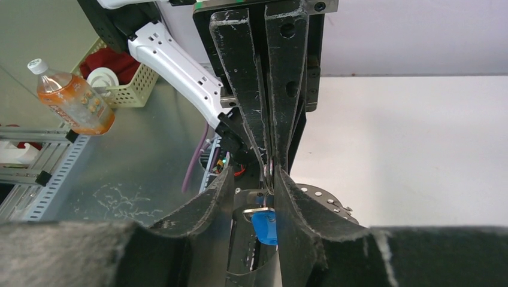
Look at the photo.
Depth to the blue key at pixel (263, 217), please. Looks like 0.166 m.
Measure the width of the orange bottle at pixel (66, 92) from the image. 0.095 m wide.
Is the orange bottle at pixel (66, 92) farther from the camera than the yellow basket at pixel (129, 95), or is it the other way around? The yellow basket is further.
